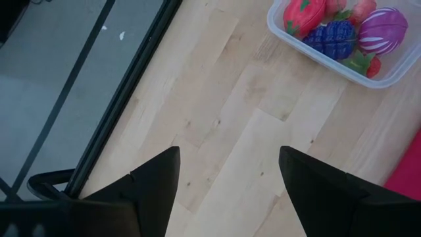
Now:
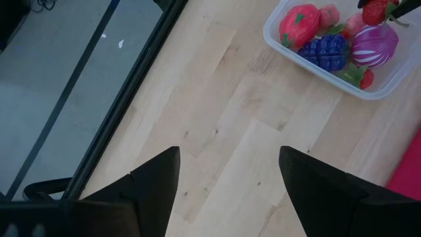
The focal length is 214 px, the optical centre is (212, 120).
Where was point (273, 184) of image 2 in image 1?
[276, 174]
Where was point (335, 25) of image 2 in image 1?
[341, 11]
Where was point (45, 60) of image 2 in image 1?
[46, 53]
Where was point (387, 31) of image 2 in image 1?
[395, 17]
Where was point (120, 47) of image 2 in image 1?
[121, 39]
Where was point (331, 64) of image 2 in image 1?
[337, 52]
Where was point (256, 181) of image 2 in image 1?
[259, 171]
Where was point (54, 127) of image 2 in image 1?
[57, 120]
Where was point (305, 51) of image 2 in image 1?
[310, 38]
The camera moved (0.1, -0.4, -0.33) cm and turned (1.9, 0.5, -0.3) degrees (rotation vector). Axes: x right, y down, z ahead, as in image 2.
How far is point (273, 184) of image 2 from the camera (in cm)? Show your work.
In image 1: (276, 174)
Lens distortion: small
Corrected for the turn = (276, 174) rotated by (-1.9, -0.5, 0.3) degrees = (274, 182)
Shift in y = 182 - 184 = -2 px, too small to triangulate
Depth ~ 31.1 cm
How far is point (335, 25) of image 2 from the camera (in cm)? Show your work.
In image 1: (341, 11)
Lens distortion: small
Corrected for the turn = (341, 11) rotated by (-1.9, -0.5, 0.3) degrees = (337, 21)
Shift in y = 21 - 25 = -4 px, too small to triangulate
Depth ~ 30.4 cm
